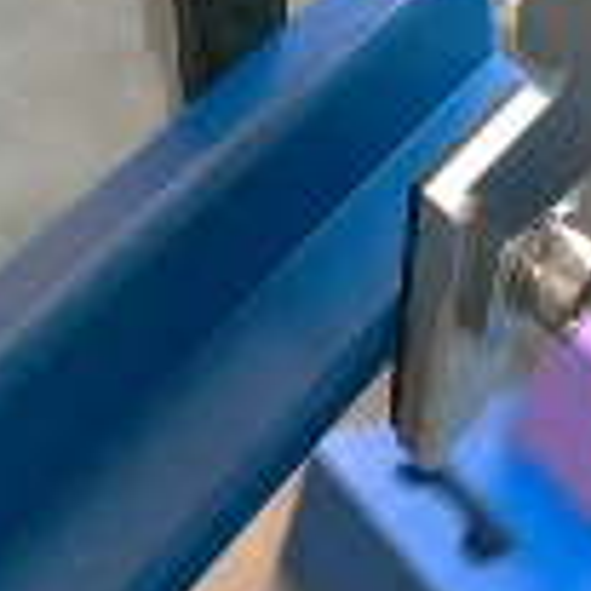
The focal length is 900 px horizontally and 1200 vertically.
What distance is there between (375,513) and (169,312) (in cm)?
23.4

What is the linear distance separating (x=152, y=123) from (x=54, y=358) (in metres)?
0.398

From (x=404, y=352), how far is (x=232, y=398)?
0.083ft

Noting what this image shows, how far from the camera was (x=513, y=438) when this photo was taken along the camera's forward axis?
423mm

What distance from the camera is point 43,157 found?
0.447m

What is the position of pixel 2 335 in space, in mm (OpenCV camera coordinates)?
(-36, 4, 112)

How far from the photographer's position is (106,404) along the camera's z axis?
0.119 metres

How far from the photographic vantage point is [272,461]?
0.119m

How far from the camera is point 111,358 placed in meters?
0.119

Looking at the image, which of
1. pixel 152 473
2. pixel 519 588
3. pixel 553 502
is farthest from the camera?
pixel 553 502

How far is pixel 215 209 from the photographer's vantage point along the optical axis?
12.8 centimetres

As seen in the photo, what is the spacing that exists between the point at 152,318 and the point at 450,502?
0.268m

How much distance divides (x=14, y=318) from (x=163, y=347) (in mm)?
21

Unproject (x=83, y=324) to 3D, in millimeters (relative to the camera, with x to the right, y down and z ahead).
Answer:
(-27, 3, 116)

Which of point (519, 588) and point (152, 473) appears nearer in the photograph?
point (152, 473)

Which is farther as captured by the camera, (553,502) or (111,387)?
(553,502)

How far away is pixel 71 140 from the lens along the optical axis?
0.461m

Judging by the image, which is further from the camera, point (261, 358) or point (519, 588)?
point (519, 588)

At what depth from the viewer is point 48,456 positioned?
0.115 metres

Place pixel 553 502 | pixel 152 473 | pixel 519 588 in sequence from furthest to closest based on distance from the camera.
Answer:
1. pixel 553 502
2. pixel 519 588
3. pixel 152 473

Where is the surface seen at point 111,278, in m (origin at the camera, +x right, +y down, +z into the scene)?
(-0.024, -0.001, 0.119)

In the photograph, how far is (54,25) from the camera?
0.471 metres

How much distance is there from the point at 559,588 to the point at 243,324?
0.259 metres
